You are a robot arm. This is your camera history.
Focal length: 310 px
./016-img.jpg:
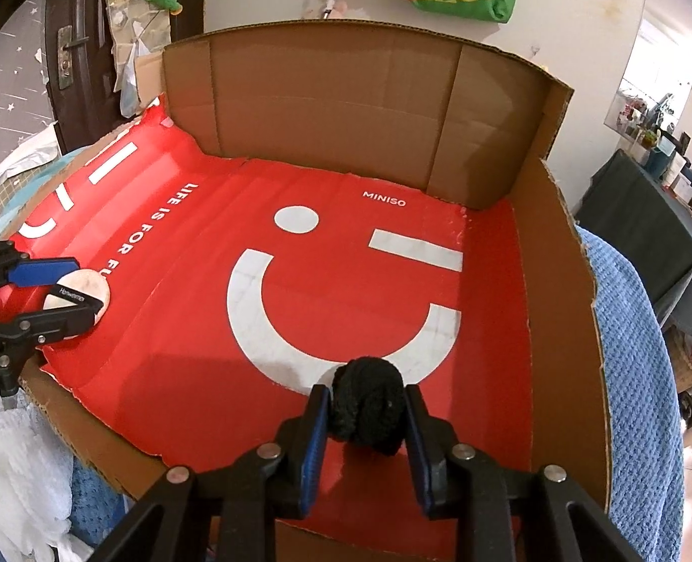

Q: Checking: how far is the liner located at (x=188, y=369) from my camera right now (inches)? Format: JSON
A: {"value_in": 5.2}
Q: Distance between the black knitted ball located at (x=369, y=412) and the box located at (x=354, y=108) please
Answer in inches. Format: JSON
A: {"value_in": 8.5}
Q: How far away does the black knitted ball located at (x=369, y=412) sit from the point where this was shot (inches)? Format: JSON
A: {"value_in": 3.7}
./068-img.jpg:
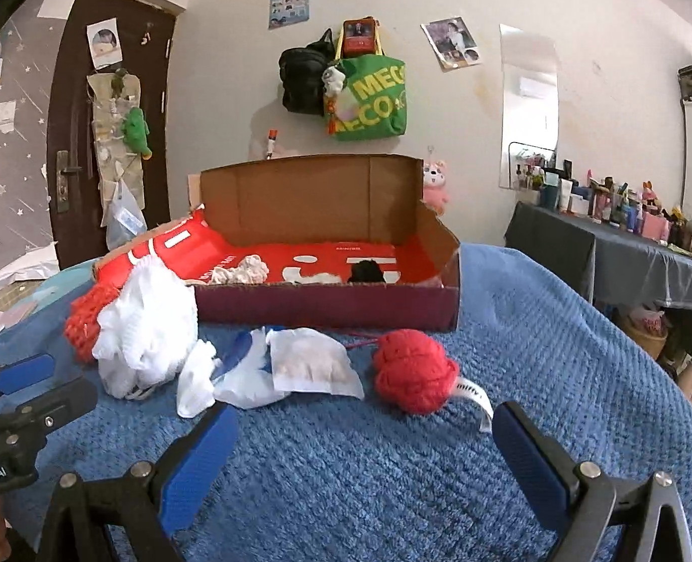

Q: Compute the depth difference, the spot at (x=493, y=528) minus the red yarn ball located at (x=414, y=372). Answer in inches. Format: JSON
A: {"value_in": -2.6}
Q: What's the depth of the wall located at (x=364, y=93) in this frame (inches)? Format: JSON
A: {"value_in": 41.4}
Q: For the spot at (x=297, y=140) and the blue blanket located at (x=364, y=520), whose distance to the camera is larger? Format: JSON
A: {"value": "spot at (x=297, y=140)"}
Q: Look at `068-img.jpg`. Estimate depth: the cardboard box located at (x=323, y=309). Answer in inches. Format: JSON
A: {"value_in": 8.8}
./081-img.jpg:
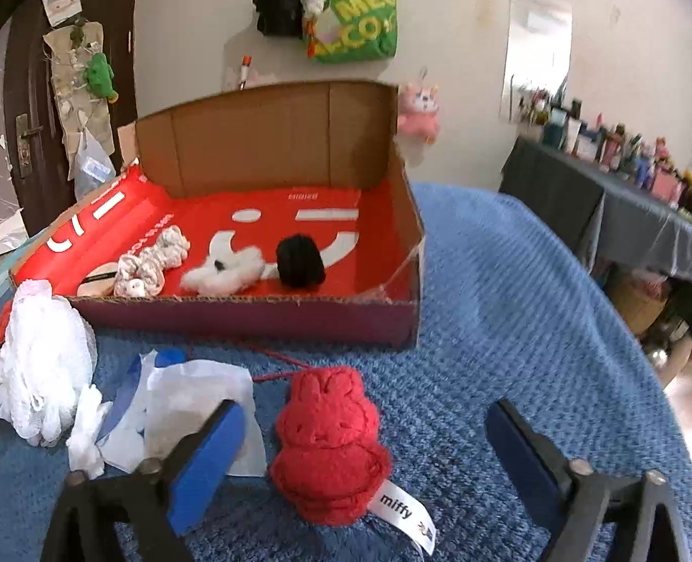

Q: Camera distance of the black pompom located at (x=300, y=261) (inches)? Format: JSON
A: {"value_in": 7.4}
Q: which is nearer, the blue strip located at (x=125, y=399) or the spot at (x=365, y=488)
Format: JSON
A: {"value": "spot at (x=365, y=488)"}
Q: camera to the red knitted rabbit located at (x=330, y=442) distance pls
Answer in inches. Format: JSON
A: {"value_in": 3.7}
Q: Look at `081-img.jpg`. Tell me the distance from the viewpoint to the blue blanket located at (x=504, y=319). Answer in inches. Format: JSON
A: {"value_in": 7.2}
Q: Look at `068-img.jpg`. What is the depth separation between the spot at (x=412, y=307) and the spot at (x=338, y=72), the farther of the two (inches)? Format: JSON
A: {"value_in": 31.0}
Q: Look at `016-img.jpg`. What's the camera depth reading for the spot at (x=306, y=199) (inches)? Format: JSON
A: {"value_in": 9.1}
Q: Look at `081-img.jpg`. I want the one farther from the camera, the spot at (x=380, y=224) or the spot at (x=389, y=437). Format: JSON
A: {"value": "spot at (x=380, y=224)"}
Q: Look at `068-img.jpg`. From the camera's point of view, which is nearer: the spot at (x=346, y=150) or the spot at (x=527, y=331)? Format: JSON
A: {"value": "spot at (x=527, y=331)"}
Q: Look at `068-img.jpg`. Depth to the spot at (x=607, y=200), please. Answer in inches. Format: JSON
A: {"value_in": 38.3}
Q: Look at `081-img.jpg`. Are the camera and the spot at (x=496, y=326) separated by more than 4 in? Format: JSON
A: {"value": true}
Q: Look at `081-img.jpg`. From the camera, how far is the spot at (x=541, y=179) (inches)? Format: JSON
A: {"value_in": 33.3}
